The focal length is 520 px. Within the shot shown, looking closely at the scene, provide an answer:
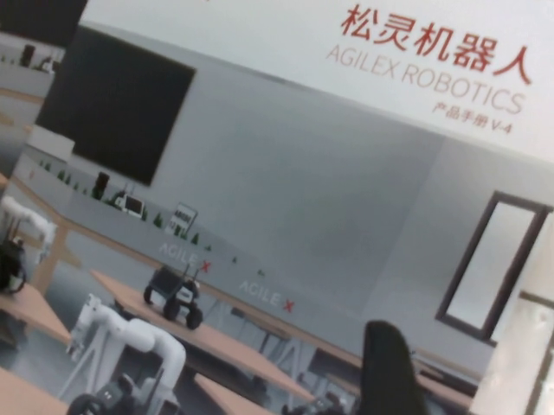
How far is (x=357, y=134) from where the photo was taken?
19.1 centimetres

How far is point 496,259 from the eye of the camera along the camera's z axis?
170 mm

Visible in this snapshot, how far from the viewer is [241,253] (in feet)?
0.64

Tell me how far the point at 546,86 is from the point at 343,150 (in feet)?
0.23

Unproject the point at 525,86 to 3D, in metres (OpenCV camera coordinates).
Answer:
(0.085, -0.045, 0.180)

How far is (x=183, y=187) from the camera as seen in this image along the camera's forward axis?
207 millimetres

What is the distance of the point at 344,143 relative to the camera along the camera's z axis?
0.19m

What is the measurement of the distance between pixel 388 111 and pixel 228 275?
8.4 centimetres

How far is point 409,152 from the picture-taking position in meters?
0.18

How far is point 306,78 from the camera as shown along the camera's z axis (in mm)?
200

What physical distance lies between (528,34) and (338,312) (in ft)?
0.39

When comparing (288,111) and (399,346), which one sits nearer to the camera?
(399,346)

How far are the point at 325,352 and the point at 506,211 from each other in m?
0.08

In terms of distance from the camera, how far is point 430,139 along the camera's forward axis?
0.601 ft

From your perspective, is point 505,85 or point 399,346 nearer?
point 399,346

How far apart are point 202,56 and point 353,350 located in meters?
0.13

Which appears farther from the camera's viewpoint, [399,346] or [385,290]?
[385,290]

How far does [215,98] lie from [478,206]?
0.353 feet

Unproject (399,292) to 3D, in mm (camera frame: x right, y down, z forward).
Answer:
(42, 25, 177)

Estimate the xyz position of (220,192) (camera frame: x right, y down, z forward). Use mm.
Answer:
(-21, -10, 202)

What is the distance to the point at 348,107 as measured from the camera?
0.635 feet
